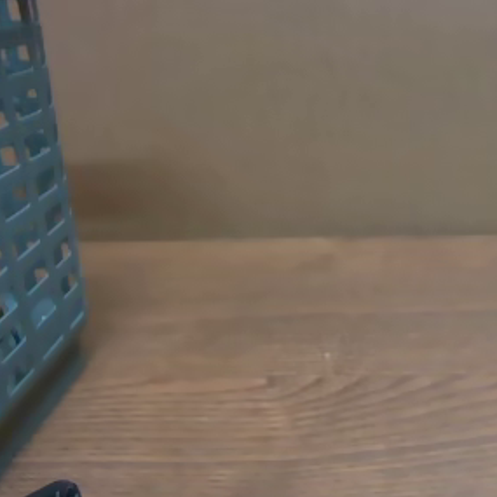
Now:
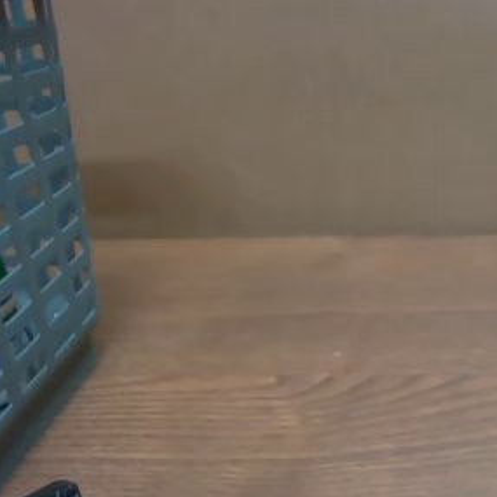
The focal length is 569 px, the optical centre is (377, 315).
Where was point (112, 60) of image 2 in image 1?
[99, 61]
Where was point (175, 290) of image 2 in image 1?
[164, 292]
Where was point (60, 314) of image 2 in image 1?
[47, 317]
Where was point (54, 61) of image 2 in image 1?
[40, 63]
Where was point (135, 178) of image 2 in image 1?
[123, 180]
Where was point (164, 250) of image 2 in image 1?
[153, 251]
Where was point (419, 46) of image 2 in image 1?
[407, 47]
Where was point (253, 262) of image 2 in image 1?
[243, 263]
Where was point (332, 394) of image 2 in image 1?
[322, 396]
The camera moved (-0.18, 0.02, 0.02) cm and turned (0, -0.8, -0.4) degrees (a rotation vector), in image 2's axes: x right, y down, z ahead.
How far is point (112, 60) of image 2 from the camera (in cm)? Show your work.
Same point in image 1: (99, 61)
Lens distortion: small
Corrected for the turn = (99, 61) rotated by (0, 0.8, 0.4) degrees = (111, 61)
Parallax in x = 111 - 112 = -1 px, too small to triangulate
Depth ~ 54.0 cm
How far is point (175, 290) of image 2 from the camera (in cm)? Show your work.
Same point in image 1: (164, 292)
Lens distortion: small
Corrected for the turn = (164, 292) rotated by (0, 0.8, 0.4) degrees = (173, 291)
Parallax in x = 173 - 175 = -2 px, too small to triangulate
Depth ~ 52.5 cm
